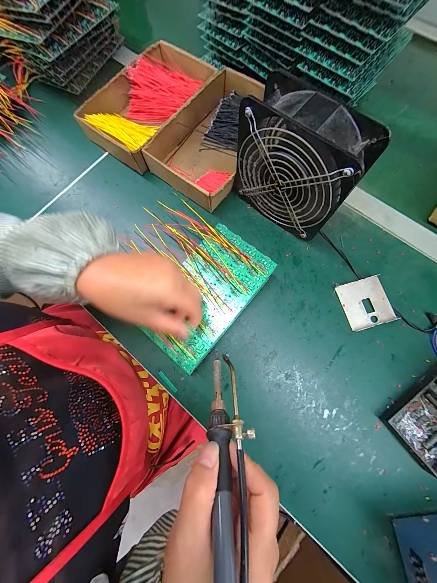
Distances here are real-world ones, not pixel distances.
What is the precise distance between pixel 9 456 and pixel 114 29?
2.339 feet

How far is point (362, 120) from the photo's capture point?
0.696ft

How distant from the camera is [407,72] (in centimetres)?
44.3

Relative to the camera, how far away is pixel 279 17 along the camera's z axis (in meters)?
0.321

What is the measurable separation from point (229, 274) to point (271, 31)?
0.405 m

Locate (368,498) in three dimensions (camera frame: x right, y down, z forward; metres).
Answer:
(0.183, 0.252, 0.258)

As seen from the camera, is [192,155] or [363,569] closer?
[363,569]

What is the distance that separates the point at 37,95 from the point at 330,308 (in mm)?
703

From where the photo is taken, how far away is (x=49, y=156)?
1.332ft

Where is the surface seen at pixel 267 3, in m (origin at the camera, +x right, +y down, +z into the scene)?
(0.074, -0.433, 0.318)

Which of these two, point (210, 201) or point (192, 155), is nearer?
point (210, 201)

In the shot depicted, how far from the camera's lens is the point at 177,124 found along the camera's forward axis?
14.49 inches

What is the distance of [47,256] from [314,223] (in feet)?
1.017

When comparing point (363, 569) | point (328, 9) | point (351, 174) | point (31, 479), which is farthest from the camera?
point (328, 9)

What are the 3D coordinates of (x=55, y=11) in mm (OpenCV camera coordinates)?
(-265, -456, 345)

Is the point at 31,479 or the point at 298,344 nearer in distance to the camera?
the point at 31,479

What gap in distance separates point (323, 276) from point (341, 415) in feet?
0.633

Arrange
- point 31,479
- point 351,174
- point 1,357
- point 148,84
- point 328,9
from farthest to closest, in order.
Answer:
point 148,84 > point 328,9 > point 351,174 > point 1,357 > point 31,479

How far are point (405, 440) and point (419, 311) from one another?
0.572 ft

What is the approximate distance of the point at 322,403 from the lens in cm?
28.6

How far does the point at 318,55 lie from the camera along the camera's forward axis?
1.072 ft

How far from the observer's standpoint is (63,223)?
0.683 ft

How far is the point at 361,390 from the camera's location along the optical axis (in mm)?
287
